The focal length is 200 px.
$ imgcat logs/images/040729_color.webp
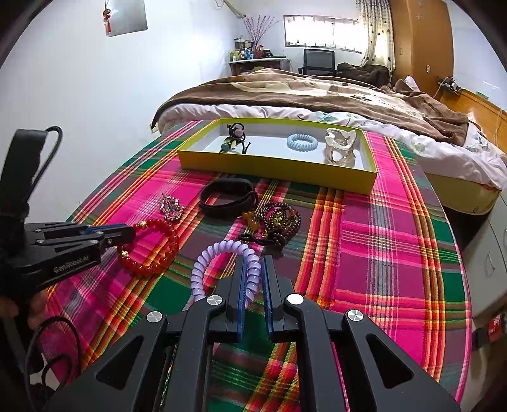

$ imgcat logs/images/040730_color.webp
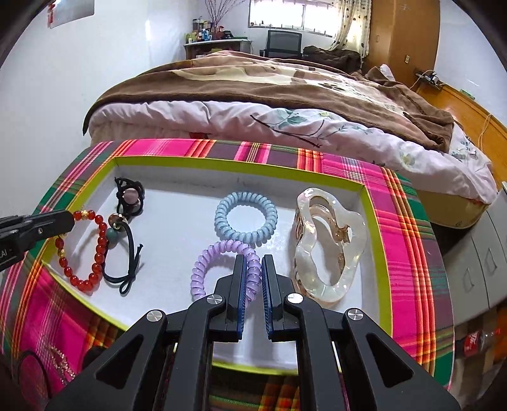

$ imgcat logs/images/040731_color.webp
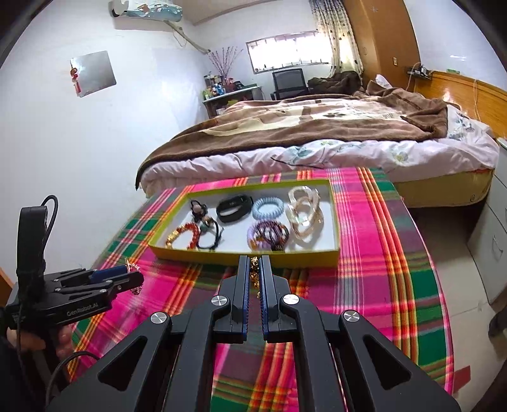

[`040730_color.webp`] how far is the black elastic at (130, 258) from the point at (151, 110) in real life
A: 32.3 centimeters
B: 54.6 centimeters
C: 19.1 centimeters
B
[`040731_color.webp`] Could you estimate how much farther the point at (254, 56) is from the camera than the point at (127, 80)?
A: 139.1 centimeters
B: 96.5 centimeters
B
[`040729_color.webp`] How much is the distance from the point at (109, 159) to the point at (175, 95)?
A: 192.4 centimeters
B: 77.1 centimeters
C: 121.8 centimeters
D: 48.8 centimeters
B
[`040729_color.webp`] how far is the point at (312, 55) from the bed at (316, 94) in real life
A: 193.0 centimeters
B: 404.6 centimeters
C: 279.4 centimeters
A
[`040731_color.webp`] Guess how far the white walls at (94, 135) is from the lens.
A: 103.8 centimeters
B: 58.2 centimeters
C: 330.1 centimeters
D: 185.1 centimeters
A
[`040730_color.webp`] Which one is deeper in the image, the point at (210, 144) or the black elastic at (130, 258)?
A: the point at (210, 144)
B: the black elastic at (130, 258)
A
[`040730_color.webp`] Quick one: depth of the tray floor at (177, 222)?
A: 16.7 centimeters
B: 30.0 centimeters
A
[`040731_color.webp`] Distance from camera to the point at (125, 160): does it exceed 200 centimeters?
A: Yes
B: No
B
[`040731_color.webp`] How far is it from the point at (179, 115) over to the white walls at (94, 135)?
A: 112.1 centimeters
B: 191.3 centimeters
A
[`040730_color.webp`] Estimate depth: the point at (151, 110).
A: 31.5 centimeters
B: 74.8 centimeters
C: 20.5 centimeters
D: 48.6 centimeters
D
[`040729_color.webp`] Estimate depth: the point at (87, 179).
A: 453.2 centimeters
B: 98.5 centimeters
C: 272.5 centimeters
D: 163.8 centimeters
B
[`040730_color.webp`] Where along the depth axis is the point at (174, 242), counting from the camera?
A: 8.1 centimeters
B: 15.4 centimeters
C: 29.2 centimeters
B
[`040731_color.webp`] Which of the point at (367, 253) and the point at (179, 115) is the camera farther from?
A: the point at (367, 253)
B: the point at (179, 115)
B
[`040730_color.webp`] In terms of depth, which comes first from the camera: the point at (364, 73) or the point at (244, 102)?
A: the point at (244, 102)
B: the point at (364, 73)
A
